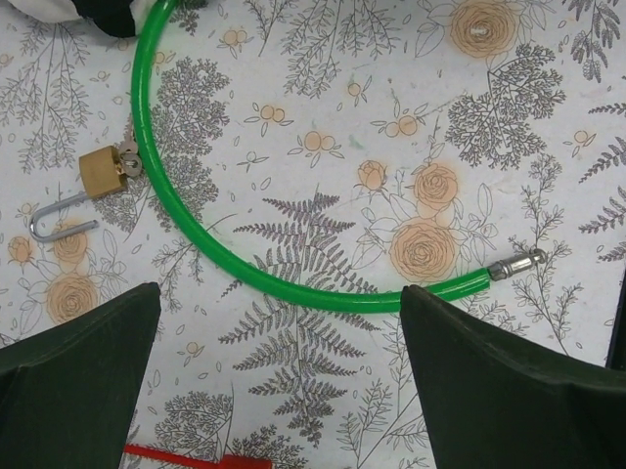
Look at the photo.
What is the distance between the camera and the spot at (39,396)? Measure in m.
0.074 m
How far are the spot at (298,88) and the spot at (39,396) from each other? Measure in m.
0.245 m
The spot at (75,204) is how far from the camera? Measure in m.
0.285 m
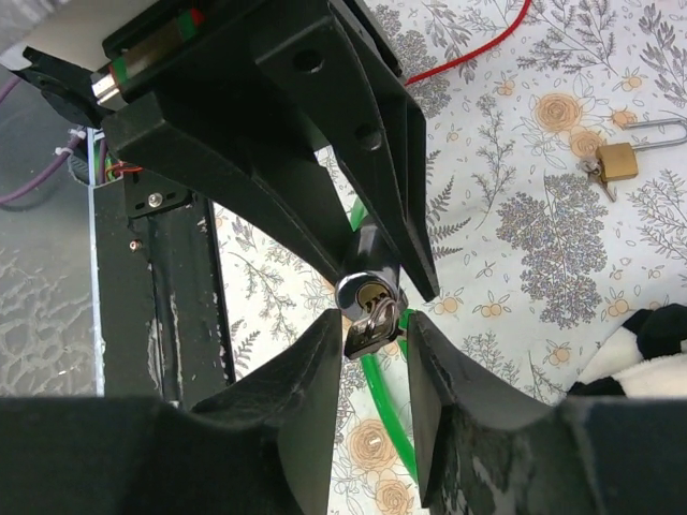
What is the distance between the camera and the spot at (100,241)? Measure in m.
0.486 m
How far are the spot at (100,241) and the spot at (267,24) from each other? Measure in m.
0.441 m
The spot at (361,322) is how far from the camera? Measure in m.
0.148 m
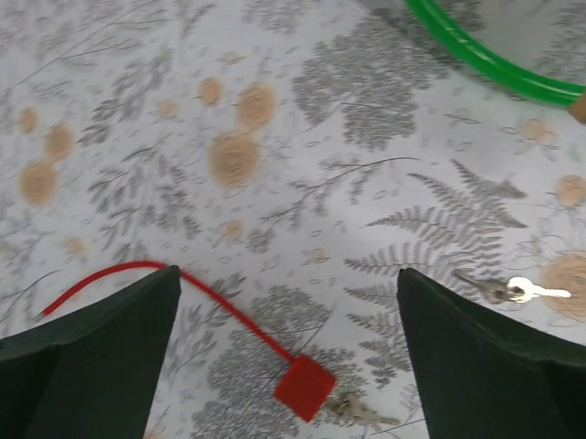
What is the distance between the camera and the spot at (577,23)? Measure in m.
0.235 m
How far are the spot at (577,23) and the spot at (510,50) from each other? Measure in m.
0.039 m
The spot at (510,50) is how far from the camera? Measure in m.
0.244 m
